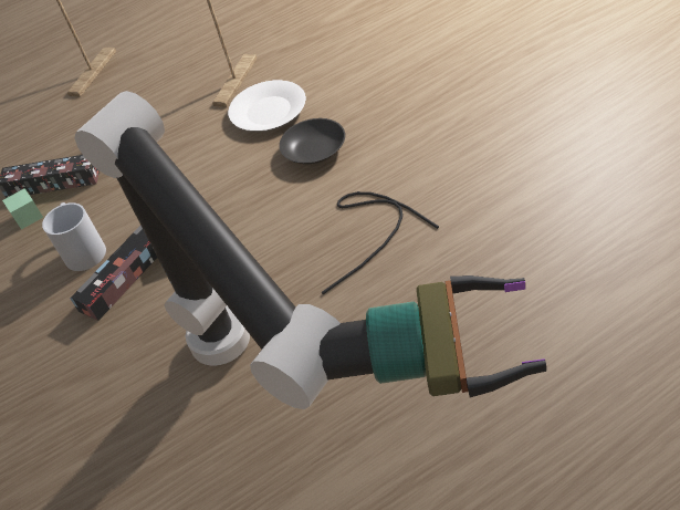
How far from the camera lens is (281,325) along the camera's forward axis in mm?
851

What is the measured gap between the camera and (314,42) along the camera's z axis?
1.83 metres

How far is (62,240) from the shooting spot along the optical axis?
56.73 inches

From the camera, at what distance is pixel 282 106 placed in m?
1.70

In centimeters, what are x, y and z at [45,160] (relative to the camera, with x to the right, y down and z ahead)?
(-55.2, -17.6, 165.7)

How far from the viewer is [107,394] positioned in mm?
1307

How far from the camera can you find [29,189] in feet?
5.42

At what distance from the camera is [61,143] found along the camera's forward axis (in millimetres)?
1754

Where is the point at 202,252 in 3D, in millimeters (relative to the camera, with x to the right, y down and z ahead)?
(-142, -2, 910)

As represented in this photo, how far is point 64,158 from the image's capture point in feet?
5.42

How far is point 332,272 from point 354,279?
0.04 meters

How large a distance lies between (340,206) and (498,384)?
73.3cm

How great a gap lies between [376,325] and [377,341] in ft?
0.05

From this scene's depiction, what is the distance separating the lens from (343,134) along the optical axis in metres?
1.57

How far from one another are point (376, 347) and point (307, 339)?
0.07 m

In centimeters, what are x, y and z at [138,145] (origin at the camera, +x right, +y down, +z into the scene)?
(-22.7, -12.3, 99.1)
